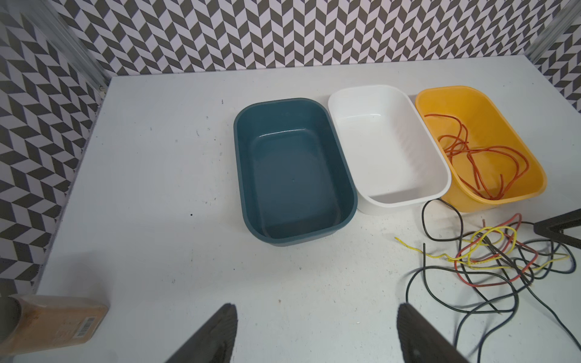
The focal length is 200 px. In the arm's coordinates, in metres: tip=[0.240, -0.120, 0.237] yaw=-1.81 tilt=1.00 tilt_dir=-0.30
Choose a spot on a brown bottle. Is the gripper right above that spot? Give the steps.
Brown bottle: pixel (75, 319)
Spot straight below the gripper: (291, 319)
Gap right in the picture ≈ -0.248 m
Gap up in the picture ≈ 0.002 m
Picture right, in the arm's axes = (cos(yaw), sin(yaw)) = (cos(-1.81), sin(-1.81)) = (-0.237, -0.972)
Picture up, in the arm's axes = (-sin(yaw), cos(yaw)) = (0.972, -0.237)
Move = gap right · picture right + gap up · picture up = -0.248 · (-0.237, -0.972) + 0.002 · (0.972, -0.237) = (0.061, 0.241) m
Goal = tip + move = (0.240, -0.120) + (0.061, 0.241) = (0.301, 0.121) m
Distance to move = √(0.061² + 0.241²) = 0.249 m
Lined up (within 0.02 m)? 0.249 ≥ 0.02, so no
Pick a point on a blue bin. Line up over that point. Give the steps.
Blue bin: pixel (297, 188)
Spot straight below the gripper: (291, 319)
Gap right in the picture ≈ 0.006 m
Gap up in the picture ≈ 0.192 m
Picture right, in the arm's axes = (cos(yaw), sin(yaw)) = (cos(-1.81), sin(-1.81)) = (-0.237, -0.972)
Picture up, in the arm's axes = (-sin(yaw), cos(yaw)) = (0.972, -0.237)
Move = gap right · picture right + gap up · picture up = 0.006 · (-0.237, -0.972) + 0.192 · (0.972, -0.237) = (0.185, -0.051) m
Goal = tip + move = (0.240, -0.120) + (0.185, -0.051) = (0.425, -0.171) m
Distance to move = √(0.185² + (-0.051)²) = 0.192 m
Lined up already (within 0.02 m)? 0.192 ≥ 0.02, so no
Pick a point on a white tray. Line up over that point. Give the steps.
White tray: pixel (398, 167)
Spot straight below the gripper: (291, 319)
Gap right in the picture ≈ 0.205 m
Gap up in the picture ≈ 0.245 m
Picture right, in the arm's axes = (cos(yaw), sin(yaw)) = (cos(-1.81), sin(-1.81)) = (-0.237, -0.972)
Picture up, in the arm's axes = (-sin(yaw), cos(yaw)) = (0.972, -0.237)
Move = gap right · picture right + gap up · picture up = 0.205 · (-0.237, -0.972) + 0.245 · (0.972, -0.237) = (0.190, -0.257) m
Goal = tip + move = (0.240, -0.120) + (0.190, -0.257) = (0.430, -0.377) m
Distance to move = √(0.190² + (-0.257)²) = 0.320 m
Lined up already (within 0.02 m)? 0.320 ≥ 0.02, so no
